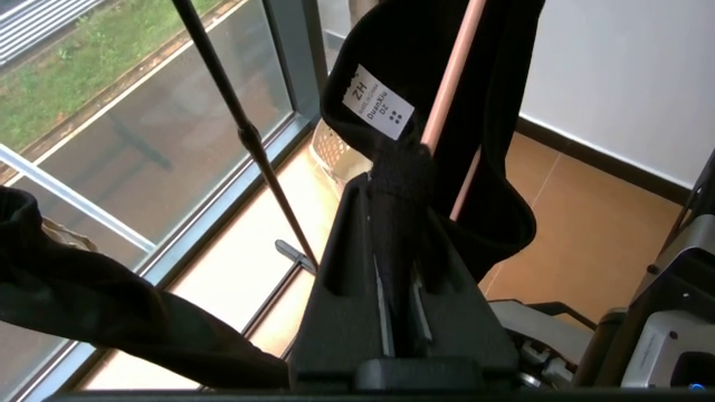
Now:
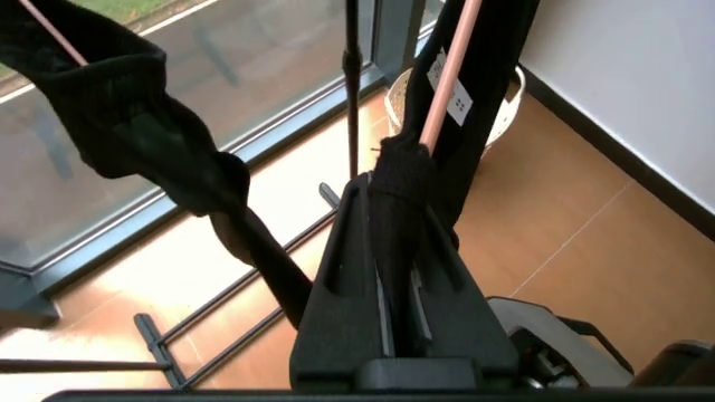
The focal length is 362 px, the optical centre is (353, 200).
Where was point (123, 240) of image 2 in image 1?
[89, 355]
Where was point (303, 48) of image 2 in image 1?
[225, 117]
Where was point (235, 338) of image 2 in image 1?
out of view
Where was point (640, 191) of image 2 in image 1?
[572, 162]
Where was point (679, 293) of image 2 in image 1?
[632, 246]
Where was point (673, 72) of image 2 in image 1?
[559, 54]
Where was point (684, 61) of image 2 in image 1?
[564, 44]
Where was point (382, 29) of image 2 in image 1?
[296, 79]
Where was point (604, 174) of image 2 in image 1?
[536, 156]
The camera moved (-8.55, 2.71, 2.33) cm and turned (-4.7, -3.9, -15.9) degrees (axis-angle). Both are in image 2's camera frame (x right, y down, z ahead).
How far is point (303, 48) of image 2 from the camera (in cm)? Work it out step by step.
Match in image 1: (225, 117)
Lens distortion: small
Without the rotation = (225, 117) rotated by (4.7, 3.9, 15.9) degrees = (281, 58)
Parallax in x = 281 − 303 = -22 px
Pixels from centre = 281 − 353 = -72 px
Depth = (focal length × move right − pixels from centre × move ahead) / parallax = (362 × (-8.55) − (-72) × 2.33) / (-22) = (-3095.1 − (-167.76)) / (-22) = -2927.34 / (-22) = 133.1 cm
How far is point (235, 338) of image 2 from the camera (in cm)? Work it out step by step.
Match in image 1: out of view, so can't triangulate
Estimated depth ≈ 117.1 cm
